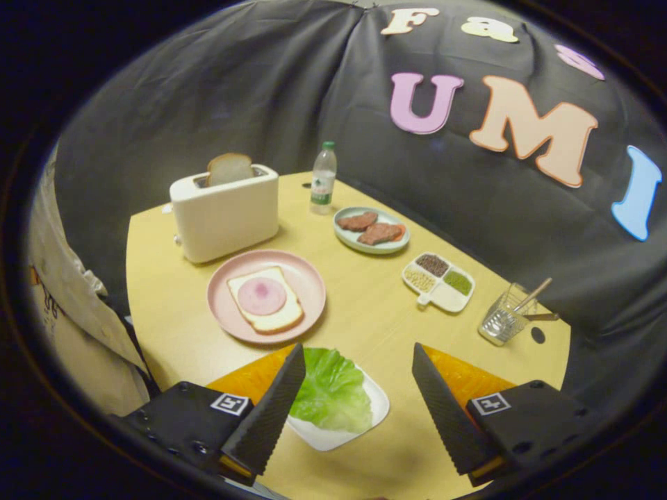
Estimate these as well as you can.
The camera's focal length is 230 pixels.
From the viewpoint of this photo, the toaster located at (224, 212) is 385 millimeters away.
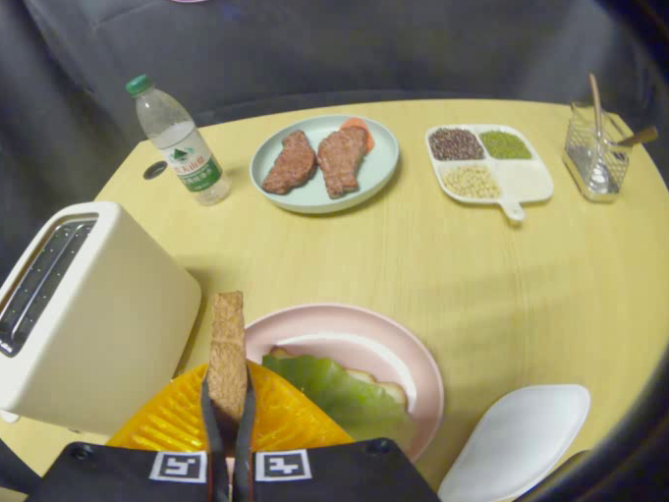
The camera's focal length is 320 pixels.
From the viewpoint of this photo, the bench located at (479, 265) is 307 millimeters away.
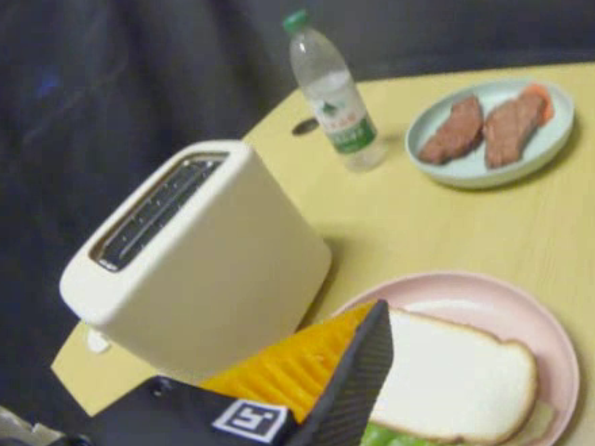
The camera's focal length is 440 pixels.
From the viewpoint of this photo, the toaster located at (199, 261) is 342 millimeters away.
